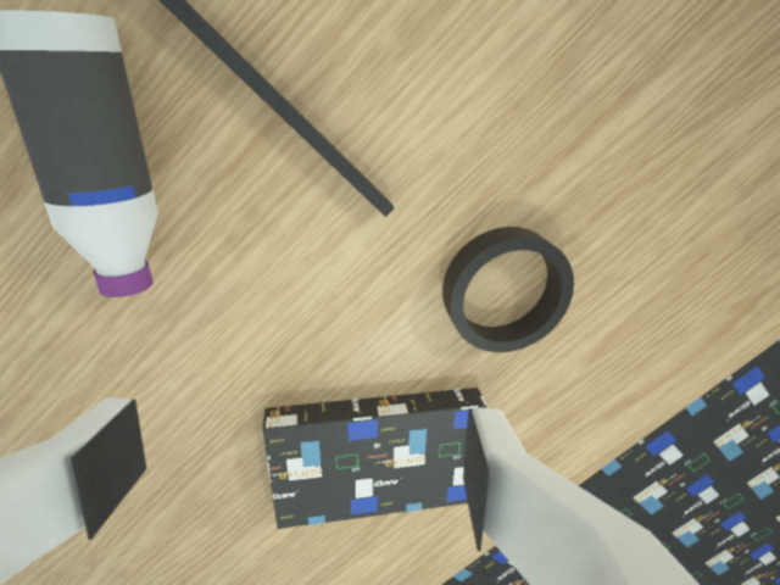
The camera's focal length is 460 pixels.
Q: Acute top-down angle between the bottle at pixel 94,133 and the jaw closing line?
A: 89 deg
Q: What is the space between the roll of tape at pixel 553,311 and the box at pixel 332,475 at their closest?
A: 51 millimeters
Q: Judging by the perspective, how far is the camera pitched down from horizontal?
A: 62 deg
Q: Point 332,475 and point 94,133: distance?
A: 300 millimeters
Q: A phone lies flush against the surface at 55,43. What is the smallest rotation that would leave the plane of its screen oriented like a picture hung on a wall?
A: 70 deg
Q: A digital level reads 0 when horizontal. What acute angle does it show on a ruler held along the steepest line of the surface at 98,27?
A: 65 deg
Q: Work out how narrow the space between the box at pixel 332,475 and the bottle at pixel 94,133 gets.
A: 137 millimeters
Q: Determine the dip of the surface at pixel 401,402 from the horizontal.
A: 90 deg
